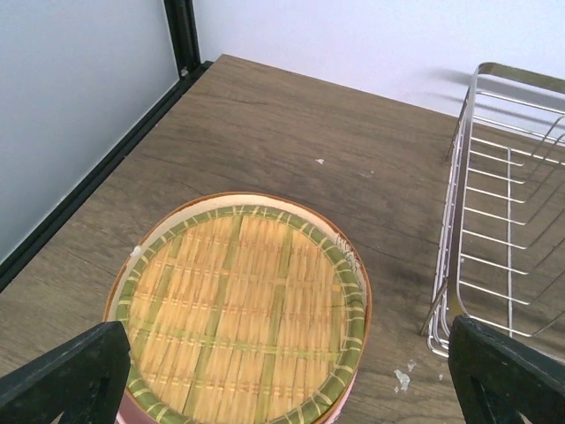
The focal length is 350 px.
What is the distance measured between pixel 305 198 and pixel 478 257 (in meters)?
0.189

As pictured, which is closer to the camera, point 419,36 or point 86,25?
point 86,25

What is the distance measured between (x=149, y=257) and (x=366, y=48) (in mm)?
382

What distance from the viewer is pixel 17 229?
372 millimetres

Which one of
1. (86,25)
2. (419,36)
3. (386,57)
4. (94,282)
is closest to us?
(94,282)

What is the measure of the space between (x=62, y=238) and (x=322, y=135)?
0.313 meters

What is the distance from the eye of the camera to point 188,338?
0.247 meters

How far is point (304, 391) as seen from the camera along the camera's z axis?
0.742ft

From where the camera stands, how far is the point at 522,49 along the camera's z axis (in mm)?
396

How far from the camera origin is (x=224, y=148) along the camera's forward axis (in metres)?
0.420

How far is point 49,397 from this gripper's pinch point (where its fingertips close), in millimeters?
55

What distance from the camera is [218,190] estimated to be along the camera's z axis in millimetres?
381

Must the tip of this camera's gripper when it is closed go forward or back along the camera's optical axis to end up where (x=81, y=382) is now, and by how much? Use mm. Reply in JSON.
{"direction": "back", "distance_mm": 21}

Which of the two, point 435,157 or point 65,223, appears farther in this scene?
point 435,157

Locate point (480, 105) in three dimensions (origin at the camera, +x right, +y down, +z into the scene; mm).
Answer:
(263, -148, 463)

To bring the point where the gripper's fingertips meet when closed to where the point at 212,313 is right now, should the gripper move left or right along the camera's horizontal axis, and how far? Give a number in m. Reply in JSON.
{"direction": "left", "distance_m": 0.056}

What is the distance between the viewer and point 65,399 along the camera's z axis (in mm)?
69

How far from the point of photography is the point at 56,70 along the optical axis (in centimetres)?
35.6

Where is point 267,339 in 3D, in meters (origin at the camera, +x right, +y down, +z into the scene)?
(-0.014, 0.091, 0.252)

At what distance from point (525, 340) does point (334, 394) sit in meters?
0.200

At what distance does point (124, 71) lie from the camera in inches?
17.64

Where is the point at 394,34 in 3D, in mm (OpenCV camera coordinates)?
(136, -228, 432)

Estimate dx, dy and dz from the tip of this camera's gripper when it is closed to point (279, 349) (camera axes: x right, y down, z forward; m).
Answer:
(-0.005, 0.061, 0.152)

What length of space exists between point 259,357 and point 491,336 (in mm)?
192

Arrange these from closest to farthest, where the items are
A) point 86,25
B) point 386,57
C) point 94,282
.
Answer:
point 94,282
point 86,25
point 386,57

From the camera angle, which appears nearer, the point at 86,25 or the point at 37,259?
the point at 37,259

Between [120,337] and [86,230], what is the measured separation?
294mm
